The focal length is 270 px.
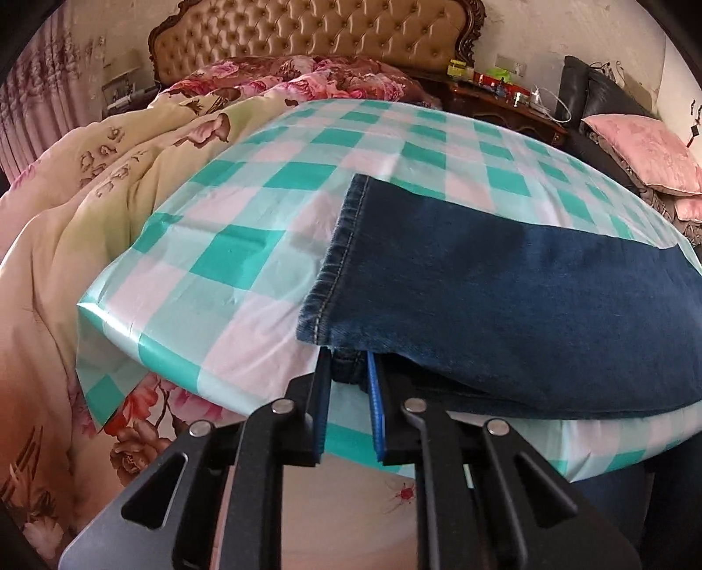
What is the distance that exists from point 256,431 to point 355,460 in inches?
2.81

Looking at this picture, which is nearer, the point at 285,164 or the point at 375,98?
the point at 285,164

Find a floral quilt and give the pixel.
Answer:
(87, 219)

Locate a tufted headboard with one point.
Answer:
[315,31]

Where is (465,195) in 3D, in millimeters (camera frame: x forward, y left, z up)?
(249, -119, 96)

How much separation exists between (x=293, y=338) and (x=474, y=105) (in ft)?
3.74

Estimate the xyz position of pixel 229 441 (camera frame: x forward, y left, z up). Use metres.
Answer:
(0.066, 0.037, -0.046)

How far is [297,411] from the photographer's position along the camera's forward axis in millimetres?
76

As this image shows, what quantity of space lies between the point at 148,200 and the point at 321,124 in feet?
0.92

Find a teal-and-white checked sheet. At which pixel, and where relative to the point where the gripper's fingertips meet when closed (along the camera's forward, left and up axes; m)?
(228, 245), offset (0.054, 0.090, 0.066)

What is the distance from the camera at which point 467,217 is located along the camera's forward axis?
193 mm

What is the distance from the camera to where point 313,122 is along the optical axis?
0.35m

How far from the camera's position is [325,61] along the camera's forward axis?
861 mm

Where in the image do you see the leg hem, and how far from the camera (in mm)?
[334, 258], 146 mm

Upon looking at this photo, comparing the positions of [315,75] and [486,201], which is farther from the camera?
[315,75]

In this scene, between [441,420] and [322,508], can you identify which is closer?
[441,420]

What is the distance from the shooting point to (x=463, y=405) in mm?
116

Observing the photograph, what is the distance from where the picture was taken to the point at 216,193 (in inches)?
9.19

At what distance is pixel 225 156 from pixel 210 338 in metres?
0.27

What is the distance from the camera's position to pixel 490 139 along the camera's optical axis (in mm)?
377

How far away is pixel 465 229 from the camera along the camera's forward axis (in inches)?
7.31
